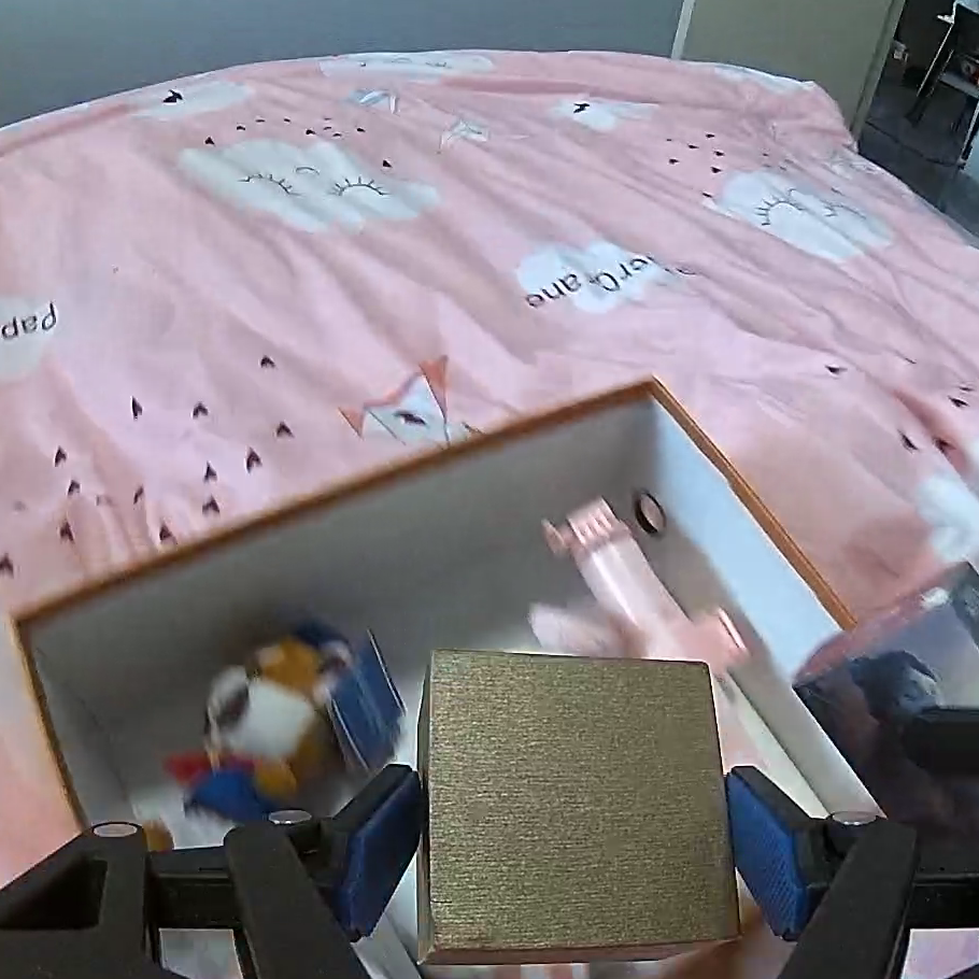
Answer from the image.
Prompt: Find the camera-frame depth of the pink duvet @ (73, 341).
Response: 49.5 centimeters

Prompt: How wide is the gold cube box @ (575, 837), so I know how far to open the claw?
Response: 5.1 centimeters

